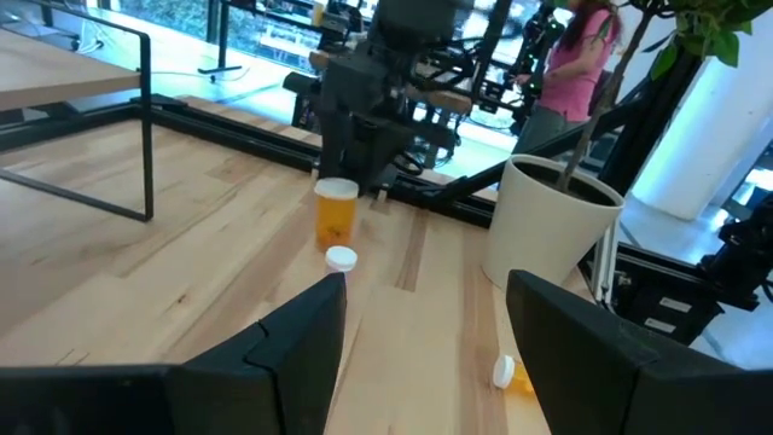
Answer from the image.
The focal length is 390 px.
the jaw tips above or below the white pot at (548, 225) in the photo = below
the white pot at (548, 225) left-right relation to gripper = right
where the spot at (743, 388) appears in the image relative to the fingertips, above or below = below
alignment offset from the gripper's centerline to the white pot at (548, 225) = right 6.1 inches, down 3.5 inches
